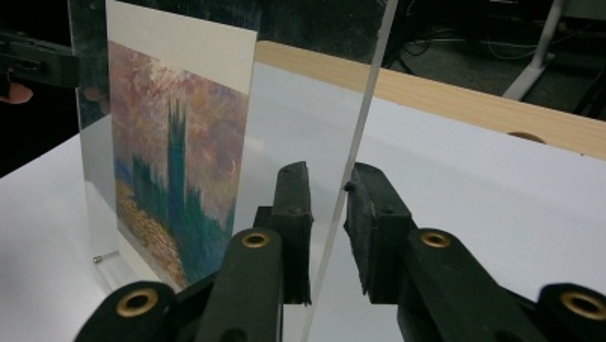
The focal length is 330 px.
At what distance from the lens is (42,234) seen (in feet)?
1.257

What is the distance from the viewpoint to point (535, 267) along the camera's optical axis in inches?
10.39

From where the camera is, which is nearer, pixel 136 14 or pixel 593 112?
pixel 136 14

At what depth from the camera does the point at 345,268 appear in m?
0.291

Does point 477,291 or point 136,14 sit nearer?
point 477,291

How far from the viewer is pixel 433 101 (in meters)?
0.467

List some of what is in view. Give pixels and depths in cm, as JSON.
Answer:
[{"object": "panel", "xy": [368, 85], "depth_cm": 7.6}]

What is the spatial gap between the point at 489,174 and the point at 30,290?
48.2 cm

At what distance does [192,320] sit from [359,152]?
0.344m

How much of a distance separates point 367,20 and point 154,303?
0.070 meters

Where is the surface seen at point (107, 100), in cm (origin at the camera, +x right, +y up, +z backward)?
(-13.1, 4.8, -21.7)

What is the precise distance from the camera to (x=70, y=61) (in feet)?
0.736

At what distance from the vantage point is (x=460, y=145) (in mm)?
369

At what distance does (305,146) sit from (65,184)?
480mm

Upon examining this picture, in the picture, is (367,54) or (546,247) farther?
(546,247)

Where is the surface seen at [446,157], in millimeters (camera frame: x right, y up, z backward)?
(158, 15, -361)

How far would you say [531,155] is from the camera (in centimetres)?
33.9

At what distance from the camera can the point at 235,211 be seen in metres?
0.137
